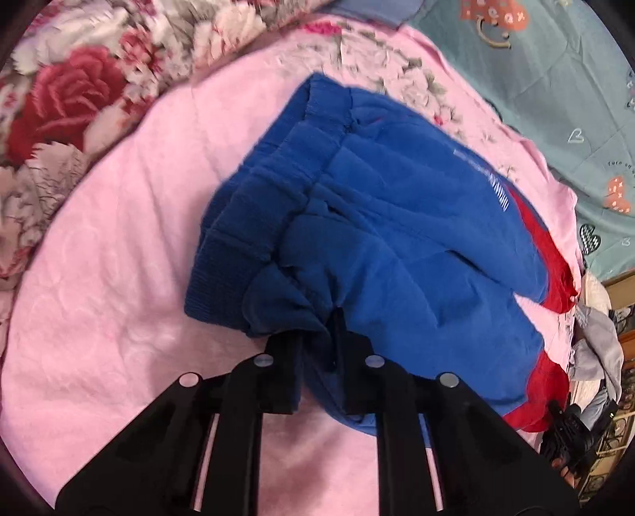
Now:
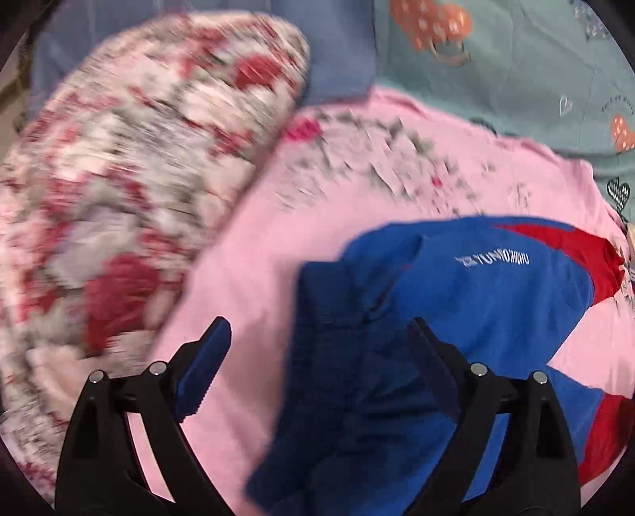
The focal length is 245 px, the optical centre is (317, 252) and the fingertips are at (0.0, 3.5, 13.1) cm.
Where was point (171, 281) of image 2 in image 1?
[133, 102]
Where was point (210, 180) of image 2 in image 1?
[222, 17]
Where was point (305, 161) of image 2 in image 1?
[318, 47]
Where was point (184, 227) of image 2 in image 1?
[176, 46]
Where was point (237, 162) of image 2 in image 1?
[252, 17]
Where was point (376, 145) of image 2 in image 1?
[391, 66]
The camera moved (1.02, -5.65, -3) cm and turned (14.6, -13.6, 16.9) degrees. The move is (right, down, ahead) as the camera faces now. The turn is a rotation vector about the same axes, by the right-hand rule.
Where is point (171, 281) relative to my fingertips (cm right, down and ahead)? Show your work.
In image 1: (133, 102)
Lens distortion: too large to triangulate
Depth by eye ≈ 17.9 cm
Right of the camera ≈ -12.3 cm
Down from the camera ≈ 2.4 cm
From the fingertips = (right, down, depth) - fingertips = (-12.3, 2.4, 17.9) - (0.0, 3.5, 13.1) = (-12.3, -1.1, 4.8) cm
Between the fingers? no
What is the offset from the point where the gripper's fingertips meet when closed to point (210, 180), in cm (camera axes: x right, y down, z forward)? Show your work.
In image 1: (222, 17)
Lens distortion: too large to triangulate
Depth by eye ≈ 20.0 cm
Right of the camera ≈ -9.6 cm
Down from the camera ≈ -6.5 cm
From the fingertips = (right, down, depth) - fingertips = (-9.6, -6.5, 20.0) - (0.0, 3.5, 13.1) = (-9.6, -10.0, 6.9) cm
Between the fingers? no
